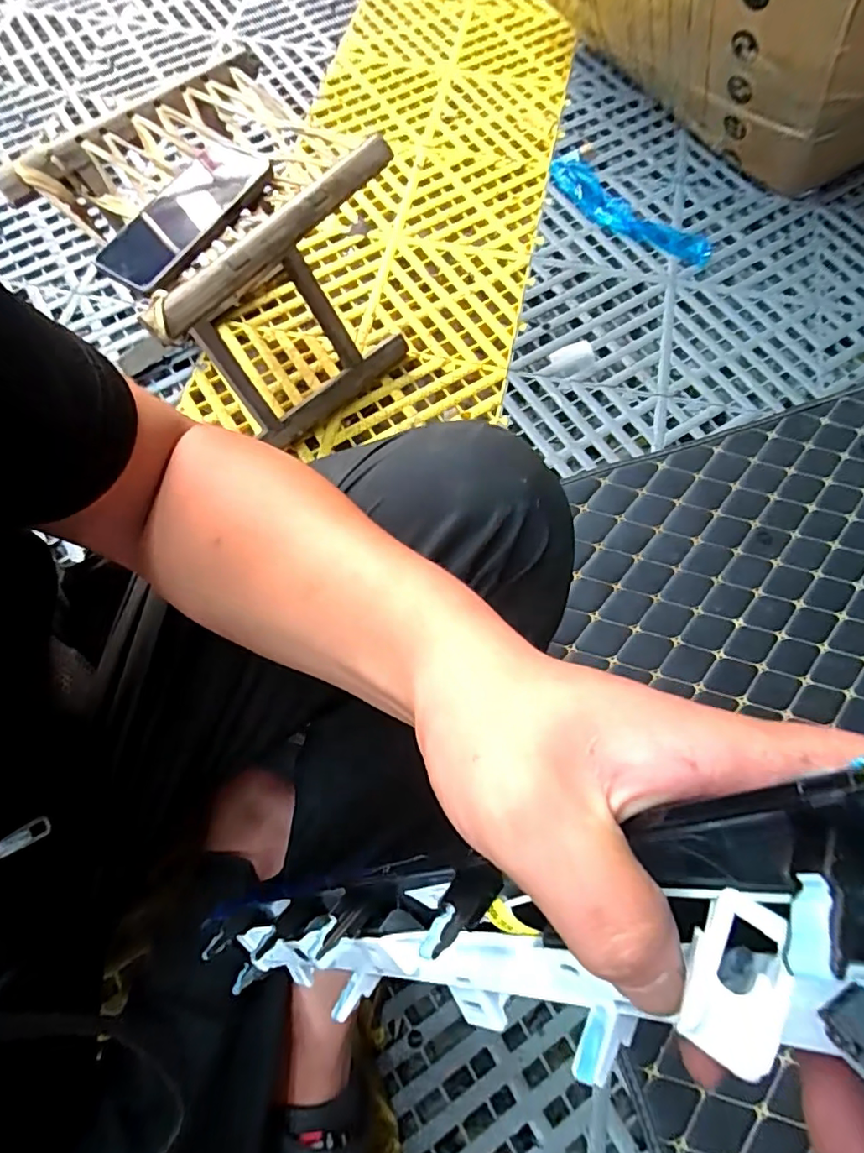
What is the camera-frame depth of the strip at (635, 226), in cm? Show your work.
Edge pixels: (551, 163), (704, 266)
Physical size across the view: about 27.2 cm
Size in pixels = sqrt((704 - 551)^2 + (266 - 163)^2) = 184 px
Focal length: about 540 px
Distance = focal length * physical size / size in pixels = 540 * 27.2 / 184 = 79.8 cm
